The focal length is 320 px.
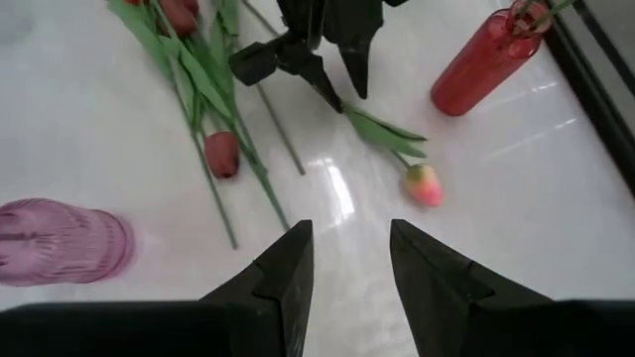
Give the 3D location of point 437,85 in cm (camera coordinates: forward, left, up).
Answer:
(37.2, -13.4, 11.0)

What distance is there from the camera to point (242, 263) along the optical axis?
0.317 meters

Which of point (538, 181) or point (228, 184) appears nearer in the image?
point (228, 184)

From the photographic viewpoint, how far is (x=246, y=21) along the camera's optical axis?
38.2cm

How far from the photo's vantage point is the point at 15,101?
0.330 meters

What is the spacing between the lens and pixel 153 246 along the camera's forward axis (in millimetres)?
311

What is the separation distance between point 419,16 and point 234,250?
1.198 feet

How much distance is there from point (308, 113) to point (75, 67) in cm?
25.9

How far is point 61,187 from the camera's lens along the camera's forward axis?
12.40 inches

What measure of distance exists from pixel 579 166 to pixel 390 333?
0.305 metres

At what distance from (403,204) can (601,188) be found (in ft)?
0.816

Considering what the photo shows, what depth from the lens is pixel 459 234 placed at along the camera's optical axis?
1.138 ft

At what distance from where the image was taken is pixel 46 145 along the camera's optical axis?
0.323 m

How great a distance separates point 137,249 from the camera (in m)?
0.308

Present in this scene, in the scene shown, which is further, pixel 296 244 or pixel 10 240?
pixel 10 240

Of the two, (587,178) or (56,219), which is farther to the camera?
(587,178)

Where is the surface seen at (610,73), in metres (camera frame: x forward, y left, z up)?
(0.408, -0.372, 0.137)
